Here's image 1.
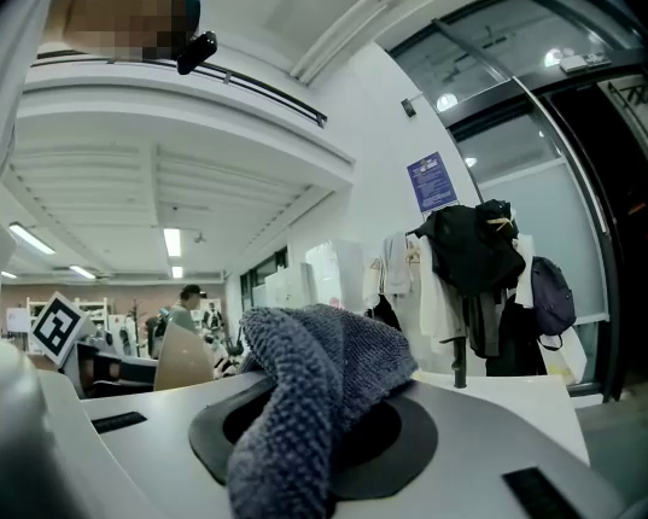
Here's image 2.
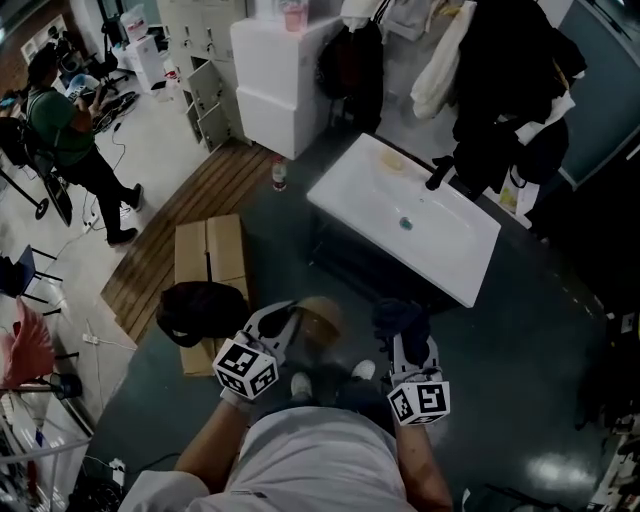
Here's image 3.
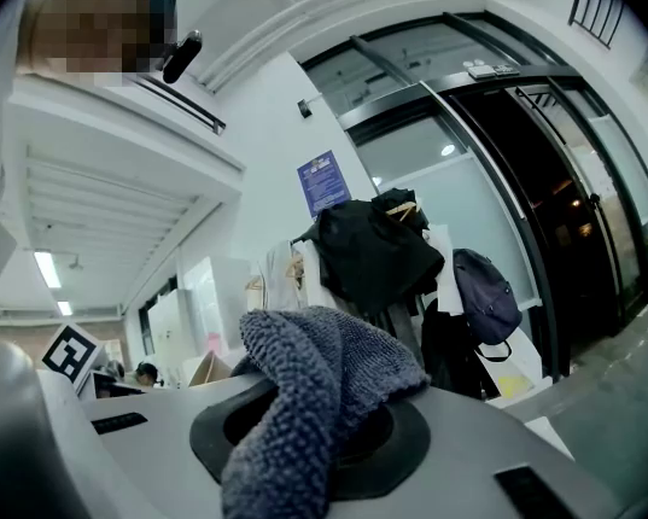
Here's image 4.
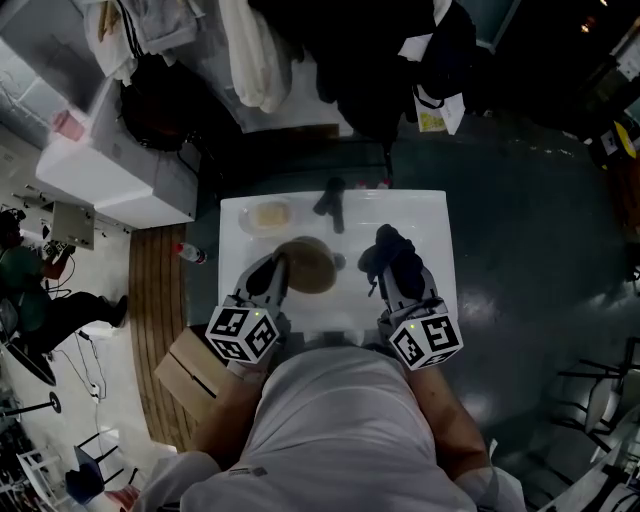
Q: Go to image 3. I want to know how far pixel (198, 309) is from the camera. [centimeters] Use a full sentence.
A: The camera is separated from pixel (198, 309) by 114.8 cm.
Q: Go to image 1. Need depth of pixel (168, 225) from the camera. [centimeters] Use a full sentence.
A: Pixel (168, 225) has a depth from the camera of 234.4 cm.
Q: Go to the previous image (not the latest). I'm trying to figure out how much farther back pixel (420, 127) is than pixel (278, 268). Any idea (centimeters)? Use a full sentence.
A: From the viewpoint, pixel (420, 127) is farther than pixel (278, 268) by approximately 50.2 cm.
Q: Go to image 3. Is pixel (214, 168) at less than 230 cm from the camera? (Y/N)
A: Y
